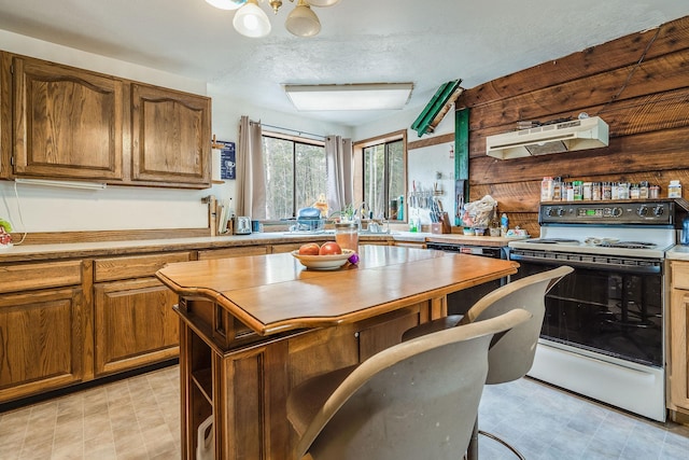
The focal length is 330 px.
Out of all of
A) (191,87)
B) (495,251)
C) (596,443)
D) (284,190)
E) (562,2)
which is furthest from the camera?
(284,190)

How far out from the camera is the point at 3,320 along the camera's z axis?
1.94m

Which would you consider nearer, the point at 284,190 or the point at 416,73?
the point at 416,73

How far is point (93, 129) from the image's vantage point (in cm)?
248

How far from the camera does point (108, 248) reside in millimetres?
2252

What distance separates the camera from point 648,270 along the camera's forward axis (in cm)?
184

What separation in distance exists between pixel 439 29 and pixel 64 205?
124 inches

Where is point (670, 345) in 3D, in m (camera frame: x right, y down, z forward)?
(1.79, 0.63, 1.83)

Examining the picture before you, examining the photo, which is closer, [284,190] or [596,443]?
[596,443]

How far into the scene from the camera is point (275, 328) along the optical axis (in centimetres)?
71

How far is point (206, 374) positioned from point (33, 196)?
2297 millimetres

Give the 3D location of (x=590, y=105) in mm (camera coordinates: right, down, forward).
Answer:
(1977, -1004, 2664)

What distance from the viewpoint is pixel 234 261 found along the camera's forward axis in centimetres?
161

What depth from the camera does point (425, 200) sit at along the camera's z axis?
3.86 metres

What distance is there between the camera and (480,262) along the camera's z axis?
1605 mm

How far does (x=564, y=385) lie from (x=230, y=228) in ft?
10.3

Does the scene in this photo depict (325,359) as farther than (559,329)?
No

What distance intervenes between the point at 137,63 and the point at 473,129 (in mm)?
3190

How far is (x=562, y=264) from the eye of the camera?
86.1 inches

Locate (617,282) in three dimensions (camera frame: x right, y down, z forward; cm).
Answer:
(162, 31, 197)

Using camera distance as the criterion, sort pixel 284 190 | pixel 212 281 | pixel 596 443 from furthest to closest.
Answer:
pixel 284 190, pixel 596 443, pixel 212 281

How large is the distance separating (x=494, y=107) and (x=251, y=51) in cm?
231

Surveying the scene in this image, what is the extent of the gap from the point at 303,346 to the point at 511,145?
2425 millimetres
